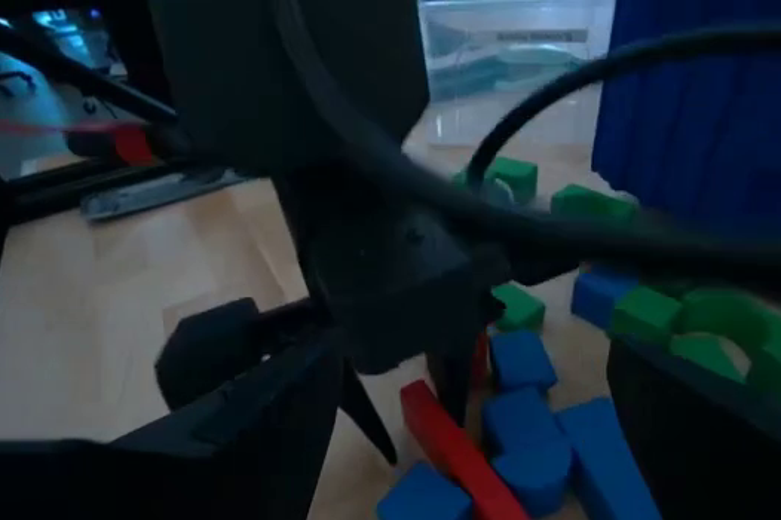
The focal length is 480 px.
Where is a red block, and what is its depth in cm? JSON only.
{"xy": [449, 447], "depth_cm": 22.5}
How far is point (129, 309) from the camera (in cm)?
36.6
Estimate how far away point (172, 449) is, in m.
0.058
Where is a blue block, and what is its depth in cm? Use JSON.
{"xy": [422, 507], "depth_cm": 20.4}
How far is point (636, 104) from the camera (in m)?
0.340
